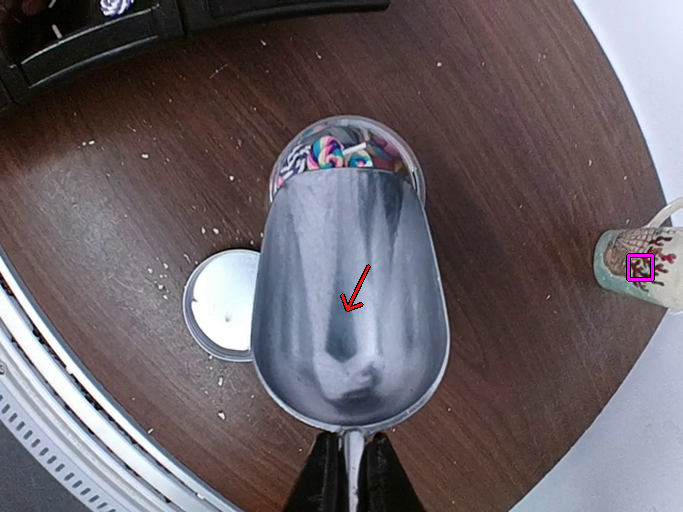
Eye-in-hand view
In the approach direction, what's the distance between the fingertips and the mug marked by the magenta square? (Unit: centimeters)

About 20.5 cm, forward only.

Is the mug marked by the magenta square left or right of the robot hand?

Hmm, right.

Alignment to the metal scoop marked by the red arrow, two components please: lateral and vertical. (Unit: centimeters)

I'd say 0.2 cm to the left and 2.7 cm up.

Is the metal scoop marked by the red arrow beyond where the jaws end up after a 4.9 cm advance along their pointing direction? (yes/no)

no

